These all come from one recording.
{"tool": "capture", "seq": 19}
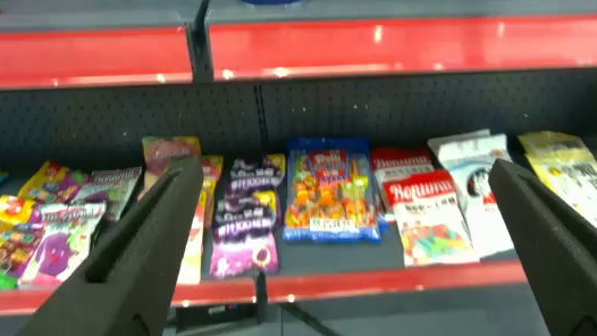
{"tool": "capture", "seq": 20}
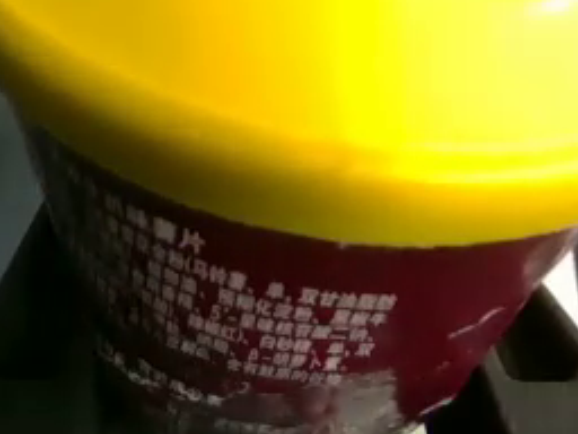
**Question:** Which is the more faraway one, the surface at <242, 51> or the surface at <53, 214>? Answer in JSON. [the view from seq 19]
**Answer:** {"value": "surface at <53, 214>"}

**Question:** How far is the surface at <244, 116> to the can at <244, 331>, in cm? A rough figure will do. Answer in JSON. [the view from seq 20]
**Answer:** {"value_cm": 2}

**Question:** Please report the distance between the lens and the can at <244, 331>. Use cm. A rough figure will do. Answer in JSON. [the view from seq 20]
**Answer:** {"value_cm": 6}

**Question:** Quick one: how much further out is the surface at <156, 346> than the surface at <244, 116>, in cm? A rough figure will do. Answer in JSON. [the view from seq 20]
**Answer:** {"value_cm": 2}

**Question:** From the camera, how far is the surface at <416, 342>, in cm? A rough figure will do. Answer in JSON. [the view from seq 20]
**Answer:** {"value_cm": 6}

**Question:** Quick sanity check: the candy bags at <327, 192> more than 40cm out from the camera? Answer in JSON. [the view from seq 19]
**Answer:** {"value": true}

